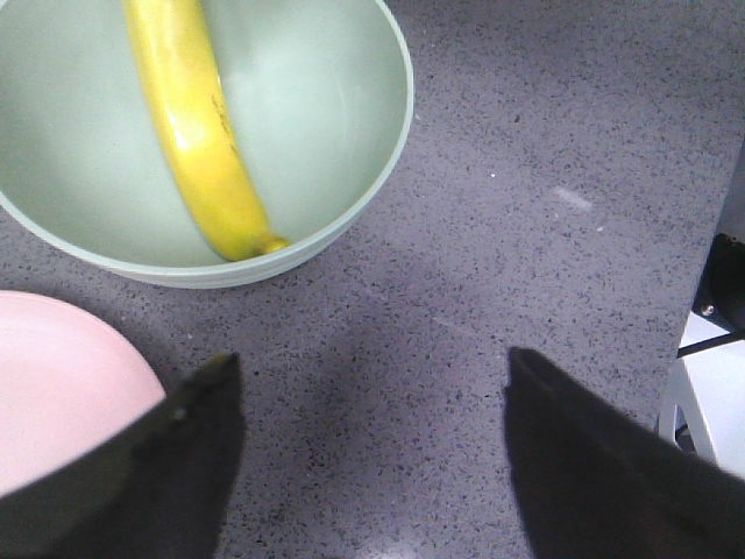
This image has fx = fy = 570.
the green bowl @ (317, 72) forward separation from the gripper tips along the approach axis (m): 0.260
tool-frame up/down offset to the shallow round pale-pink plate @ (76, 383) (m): down 0.088
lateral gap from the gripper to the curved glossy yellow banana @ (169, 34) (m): left 0.096
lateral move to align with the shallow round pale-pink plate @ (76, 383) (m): left 0.145
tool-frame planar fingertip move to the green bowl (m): left 0.029, up 0.054
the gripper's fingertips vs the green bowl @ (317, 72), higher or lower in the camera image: lower
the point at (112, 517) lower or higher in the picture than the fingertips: lower
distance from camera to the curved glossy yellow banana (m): 0.282
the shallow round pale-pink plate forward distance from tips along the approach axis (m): 0.151
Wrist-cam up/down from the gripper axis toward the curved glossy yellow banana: up
